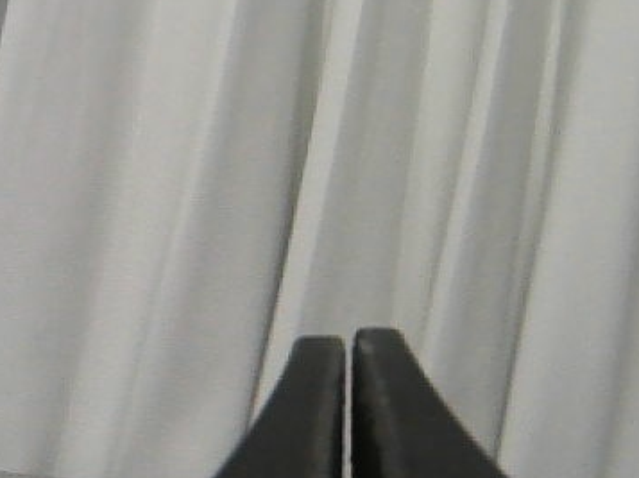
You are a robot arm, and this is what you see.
Quick sanity check: pixel (221, 120) more than 23 inches out from the camera? Yes or no? -> yes
What is the depth value of pixel (378, 409) (inches)? -> 3.8 inches
How far is pixel (9, 92) from where the picture was taken (inches)? -> 29.0 inches
How far does the camera sit from pixel (333, 68) (inches)? -> 30.4 inches
Estimate how far from the lens pixel (333, 102) is. (Unit: inches) -> 30.5 inches
Tell me how far into the scene pixel (485, 260) sits, measured from the camera. (Unit: inches) -> 32.8 inches
